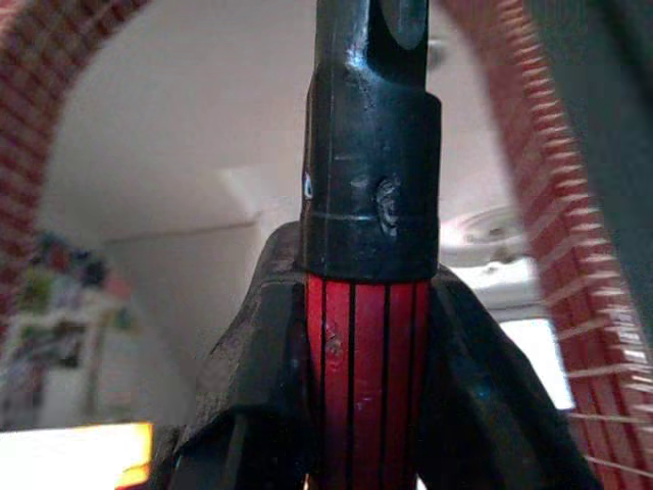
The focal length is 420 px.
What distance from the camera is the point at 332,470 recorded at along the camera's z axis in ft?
0.213

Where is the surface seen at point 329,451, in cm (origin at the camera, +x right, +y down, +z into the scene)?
(0.0, 3.2, 6.4)

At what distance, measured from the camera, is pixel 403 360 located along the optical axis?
0.207 feet

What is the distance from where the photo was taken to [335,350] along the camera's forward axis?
0.063 meters

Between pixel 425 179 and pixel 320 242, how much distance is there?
19mm

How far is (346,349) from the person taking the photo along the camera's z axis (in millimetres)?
62

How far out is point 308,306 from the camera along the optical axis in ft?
0.210

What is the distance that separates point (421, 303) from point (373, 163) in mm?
22

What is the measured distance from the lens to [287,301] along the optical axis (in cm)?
6.4

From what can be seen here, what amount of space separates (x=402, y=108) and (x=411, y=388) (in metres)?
0.042

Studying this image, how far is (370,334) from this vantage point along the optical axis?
0.062 metres

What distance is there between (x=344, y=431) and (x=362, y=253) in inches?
1.08

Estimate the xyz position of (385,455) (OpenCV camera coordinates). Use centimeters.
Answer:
(0.8, 3.3, 6.4)

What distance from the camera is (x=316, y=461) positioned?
6.4cm

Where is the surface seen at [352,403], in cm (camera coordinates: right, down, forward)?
(0.3, 2.4, 6.3)

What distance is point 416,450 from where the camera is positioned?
0.064m
